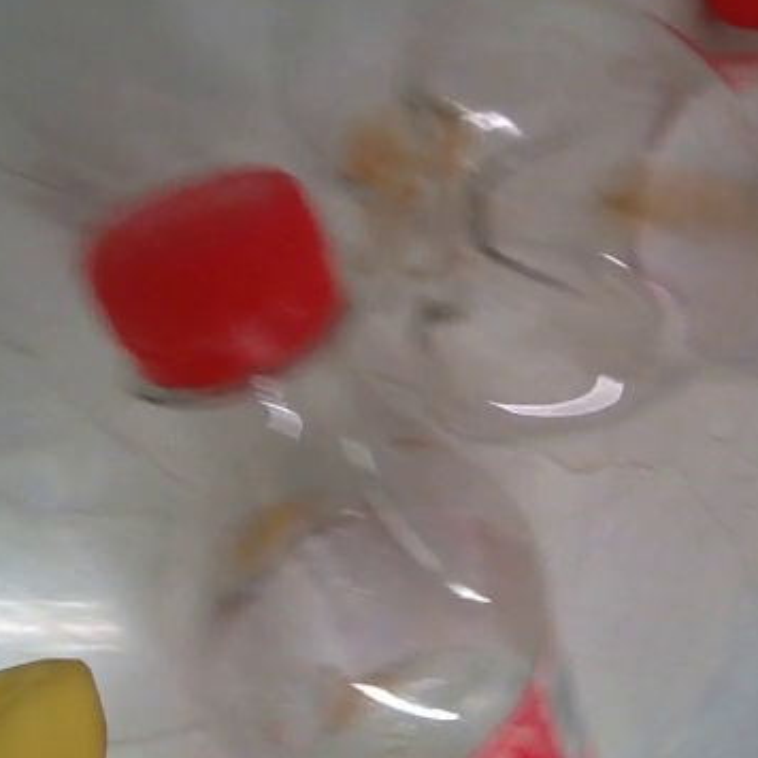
**How much jaw opening does the red cap at (213,282) require?**
Maybe 2.6 centimeters.

